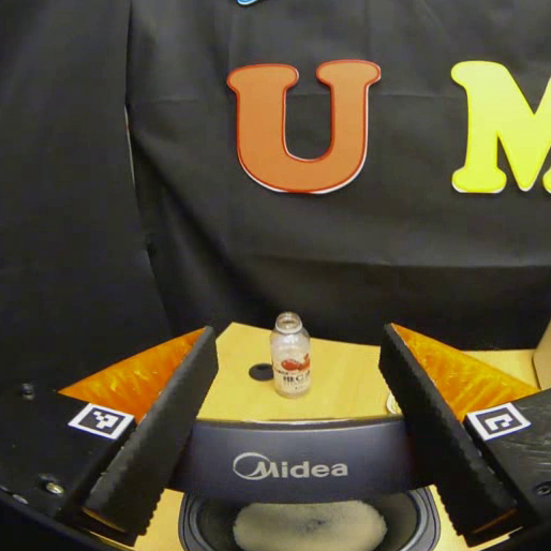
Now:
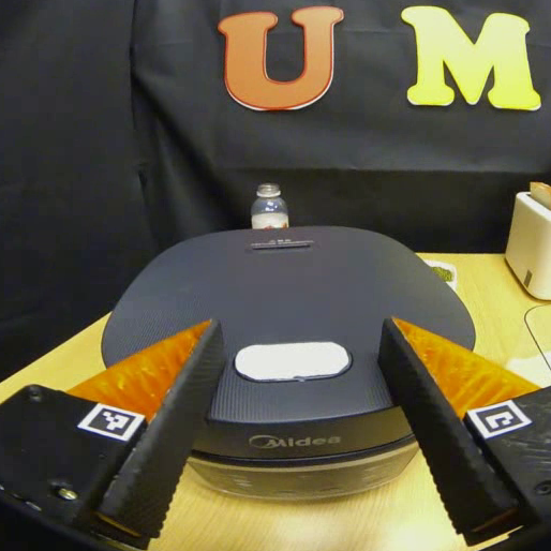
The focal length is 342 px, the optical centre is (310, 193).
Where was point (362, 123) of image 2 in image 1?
[398, 211]
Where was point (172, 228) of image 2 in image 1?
[187, 308]
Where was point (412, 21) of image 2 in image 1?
[463, 82]
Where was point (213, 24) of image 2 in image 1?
[222, 76]
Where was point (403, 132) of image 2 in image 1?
[444, 222]
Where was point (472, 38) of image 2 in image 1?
[532, 104]
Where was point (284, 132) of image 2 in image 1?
[308, 218]
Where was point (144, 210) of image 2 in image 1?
[154, 286]
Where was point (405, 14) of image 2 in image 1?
[456, 72]
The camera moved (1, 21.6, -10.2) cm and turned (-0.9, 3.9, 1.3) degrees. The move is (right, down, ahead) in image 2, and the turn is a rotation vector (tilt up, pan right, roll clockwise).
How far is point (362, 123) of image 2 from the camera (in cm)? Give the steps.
Same point in image 1: (398, 211)
Lens distortion: too large to triangulate
Depth by eye ≈ 78.5 cm
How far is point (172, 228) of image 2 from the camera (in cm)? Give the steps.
Same point in image 1: (187, 308)
Lens distortion: too large to triangulate
Depth by eye ≈ 91.5 cm
